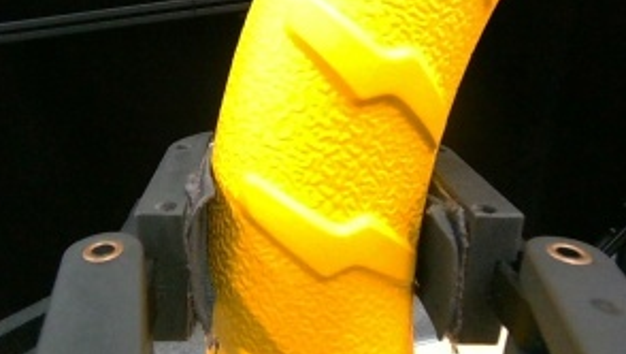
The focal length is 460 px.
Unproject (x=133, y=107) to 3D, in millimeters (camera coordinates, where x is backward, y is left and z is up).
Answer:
(-1034, 419, 161)

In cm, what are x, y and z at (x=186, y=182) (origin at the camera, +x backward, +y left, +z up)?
(-8.1, 2.3, -0.1)

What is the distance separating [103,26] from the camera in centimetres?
92.3

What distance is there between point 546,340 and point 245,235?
0.045m

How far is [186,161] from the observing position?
0.089 metres

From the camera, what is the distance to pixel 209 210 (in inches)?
3.20

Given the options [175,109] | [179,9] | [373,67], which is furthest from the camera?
[175,109]

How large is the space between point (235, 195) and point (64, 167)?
1.134 m

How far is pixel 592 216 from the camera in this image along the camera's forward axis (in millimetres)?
1423

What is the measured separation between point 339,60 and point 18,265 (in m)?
1.309

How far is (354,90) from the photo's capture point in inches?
2.75

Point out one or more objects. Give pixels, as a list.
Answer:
- yellow ring (350,133)

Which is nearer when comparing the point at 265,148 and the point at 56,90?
the point at 265,148

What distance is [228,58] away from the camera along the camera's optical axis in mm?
1044

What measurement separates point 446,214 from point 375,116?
2.3 centimetres

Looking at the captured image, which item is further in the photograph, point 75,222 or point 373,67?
point 75,222

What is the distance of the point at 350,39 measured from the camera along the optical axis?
68mm

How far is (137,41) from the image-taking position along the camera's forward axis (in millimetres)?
975
